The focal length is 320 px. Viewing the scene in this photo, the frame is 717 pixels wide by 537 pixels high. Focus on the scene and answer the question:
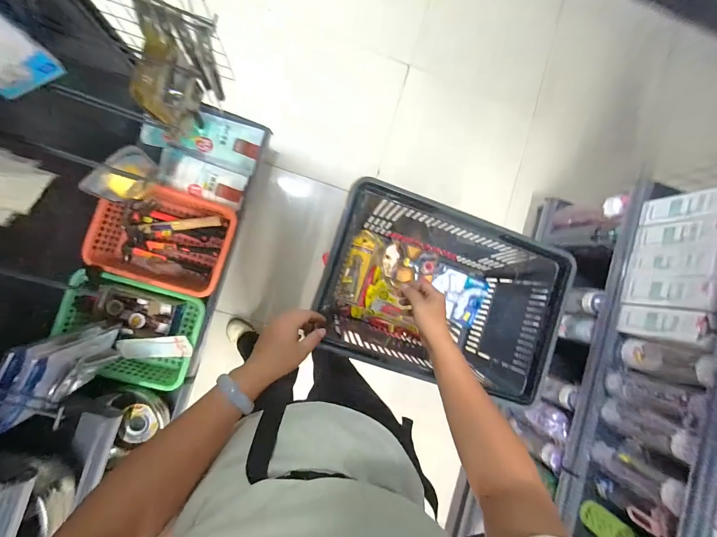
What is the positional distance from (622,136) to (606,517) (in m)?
1.57

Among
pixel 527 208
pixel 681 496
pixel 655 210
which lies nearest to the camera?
pixel 681 496

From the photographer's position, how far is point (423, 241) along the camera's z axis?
0.82 metres

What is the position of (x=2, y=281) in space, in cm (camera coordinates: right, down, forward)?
(-61.3, 2.3, 54.5)

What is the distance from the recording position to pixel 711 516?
0.60m

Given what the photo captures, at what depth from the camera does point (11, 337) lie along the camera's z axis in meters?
0.58

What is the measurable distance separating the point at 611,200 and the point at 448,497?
3.292ft

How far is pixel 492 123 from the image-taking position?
133.0 cm

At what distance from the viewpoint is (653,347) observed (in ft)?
2.57

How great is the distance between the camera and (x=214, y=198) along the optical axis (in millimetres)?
988

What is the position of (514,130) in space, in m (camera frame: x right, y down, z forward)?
(0.628, -0.554, 1.275)

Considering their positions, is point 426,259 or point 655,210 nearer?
point 426,259

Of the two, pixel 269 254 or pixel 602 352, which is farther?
pixel 269 254

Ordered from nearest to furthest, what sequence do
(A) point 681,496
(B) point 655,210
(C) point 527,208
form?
1. (A) point 681,496
2. (B) point 655,210
3. (C) point 527,208

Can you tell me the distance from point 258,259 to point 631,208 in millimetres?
1214

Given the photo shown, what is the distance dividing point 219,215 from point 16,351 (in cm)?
55.8

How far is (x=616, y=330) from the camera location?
883 millimetres

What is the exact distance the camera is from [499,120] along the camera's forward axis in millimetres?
1307

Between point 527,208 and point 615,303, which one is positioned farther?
point 527,208

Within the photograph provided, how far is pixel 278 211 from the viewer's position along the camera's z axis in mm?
1175

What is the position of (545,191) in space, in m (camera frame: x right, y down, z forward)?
(0.742, -0.308, 1.256)

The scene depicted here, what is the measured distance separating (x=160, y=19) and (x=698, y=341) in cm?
132.1

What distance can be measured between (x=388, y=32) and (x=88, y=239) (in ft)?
4.02
